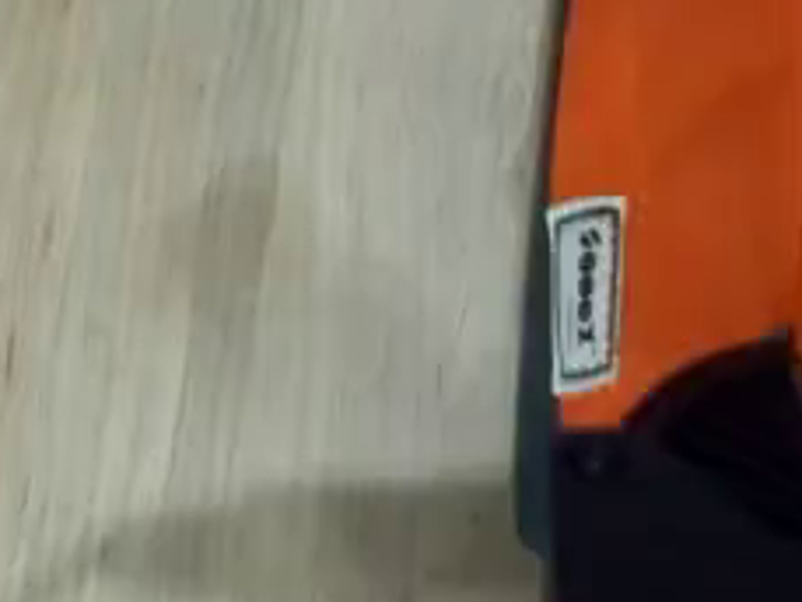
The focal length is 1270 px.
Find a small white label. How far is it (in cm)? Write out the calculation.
Position in the image: (586, 222)
Edge pixels: (586, 201), (586, 390)
Span in the image = 390 - 201 = 189 px
Physical span ≈ 3.3 cm
Distance = focal length · physical span / span in the image = 1270 · 3.3 / 189 = 22.2 cm
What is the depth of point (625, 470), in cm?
14.9
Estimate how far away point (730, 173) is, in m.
0.20
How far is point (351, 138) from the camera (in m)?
0.31
